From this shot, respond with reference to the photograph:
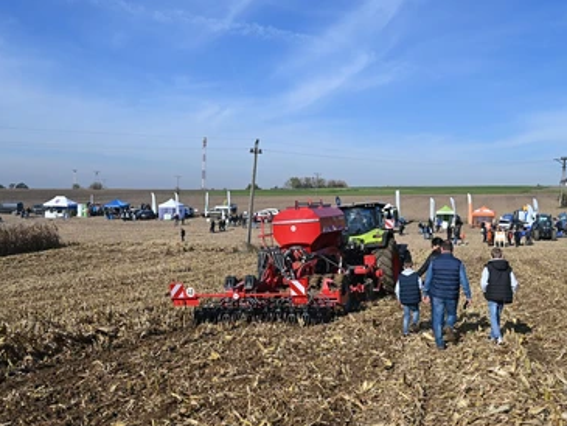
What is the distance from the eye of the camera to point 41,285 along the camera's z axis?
17.7m

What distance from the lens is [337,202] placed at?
14.0m

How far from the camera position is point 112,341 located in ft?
32.3

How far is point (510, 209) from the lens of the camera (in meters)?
73.2

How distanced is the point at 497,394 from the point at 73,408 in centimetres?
480

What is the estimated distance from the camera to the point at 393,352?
8.92 meters

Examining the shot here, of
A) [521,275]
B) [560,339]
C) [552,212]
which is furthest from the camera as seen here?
[552,212]

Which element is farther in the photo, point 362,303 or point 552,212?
point 552,212

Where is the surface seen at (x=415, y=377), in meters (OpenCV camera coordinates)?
(1.71, 2.13, 7.50)

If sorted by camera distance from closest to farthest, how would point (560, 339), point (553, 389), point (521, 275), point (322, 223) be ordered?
point (553, 389)
point (560, 339)
point (322, 223)
point (521, 275)

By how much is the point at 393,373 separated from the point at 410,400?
1.21m

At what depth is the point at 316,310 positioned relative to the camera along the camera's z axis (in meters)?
10.9

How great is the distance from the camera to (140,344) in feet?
31.7

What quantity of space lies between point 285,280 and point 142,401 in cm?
527

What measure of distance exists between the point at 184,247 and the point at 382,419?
25.5m

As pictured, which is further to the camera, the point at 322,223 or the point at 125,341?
the point at 322,223

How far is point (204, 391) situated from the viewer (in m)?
7.09

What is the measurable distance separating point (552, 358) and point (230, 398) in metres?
4.78

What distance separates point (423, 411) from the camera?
244 inches

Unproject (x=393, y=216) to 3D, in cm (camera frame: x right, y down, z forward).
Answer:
(376, 15, 1990)

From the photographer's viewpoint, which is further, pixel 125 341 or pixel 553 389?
pixel 125 341

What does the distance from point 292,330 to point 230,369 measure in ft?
8.79

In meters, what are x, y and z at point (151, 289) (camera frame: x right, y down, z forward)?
(-3.56, 2.09, 15.94)
